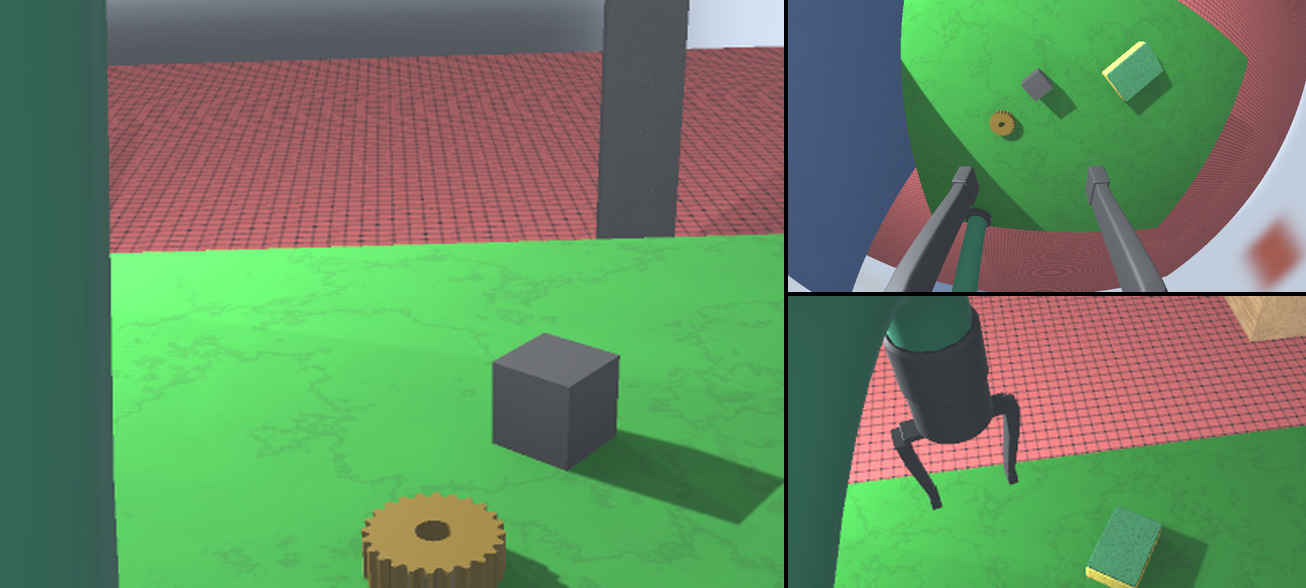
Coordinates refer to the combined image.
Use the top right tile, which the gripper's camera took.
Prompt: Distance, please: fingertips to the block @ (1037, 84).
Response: It measures 10 in.

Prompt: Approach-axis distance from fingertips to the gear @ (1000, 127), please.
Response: 11 in or so.

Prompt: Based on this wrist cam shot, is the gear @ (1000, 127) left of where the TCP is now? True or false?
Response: True

